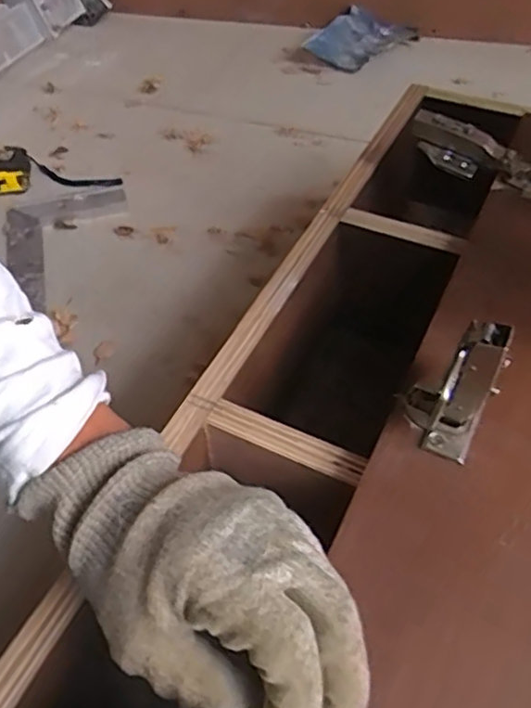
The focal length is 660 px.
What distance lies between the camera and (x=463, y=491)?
0.340 metres

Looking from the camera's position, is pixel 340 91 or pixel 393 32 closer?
pixel 340 91

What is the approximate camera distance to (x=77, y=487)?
0.280 metres

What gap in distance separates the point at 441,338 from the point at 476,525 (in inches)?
4.64

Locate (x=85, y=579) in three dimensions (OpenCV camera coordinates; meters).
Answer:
(-0.074, 0.092, 0.272)

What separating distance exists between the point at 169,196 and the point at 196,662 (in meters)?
0.614

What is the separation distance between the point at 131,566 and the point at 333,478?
14.8 cm

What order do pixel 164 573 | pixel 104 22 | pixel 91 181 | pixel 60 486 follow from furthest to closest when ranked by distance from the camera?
pixel 104 22
pixel 91 181
pixel 60 486
pixel 164 573

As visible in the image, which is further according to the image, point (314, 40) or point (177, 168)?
point (314, 40)

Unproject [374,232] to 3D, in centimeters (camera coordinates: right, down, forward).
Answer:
(8.5, -9.5, 51.2)

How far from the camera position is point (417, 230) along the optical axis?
498mm

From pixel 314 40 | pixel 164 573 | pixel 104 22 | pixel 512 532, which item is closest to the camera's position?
pixel 164 573

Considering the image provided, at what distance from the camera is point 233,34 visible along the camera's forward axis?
3.516 ft

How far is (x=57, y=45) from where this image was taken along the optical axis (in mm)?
1042

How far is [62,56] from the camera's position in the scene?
1023 millimetres

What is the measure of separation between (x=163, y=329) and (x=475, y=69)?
65.9cm

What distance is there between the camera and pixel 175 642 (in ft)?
0.823

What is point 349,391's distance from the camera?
625 millimetres

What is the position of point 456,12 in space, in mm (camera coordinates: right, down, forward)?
(374, -670, 1273)

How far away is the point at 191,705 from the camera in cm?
25.1

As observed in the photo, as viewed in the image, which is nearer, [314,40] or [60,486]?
[60,486]

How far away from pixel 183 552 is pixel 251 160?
665 mm

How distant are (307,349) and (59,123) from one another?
0.517m
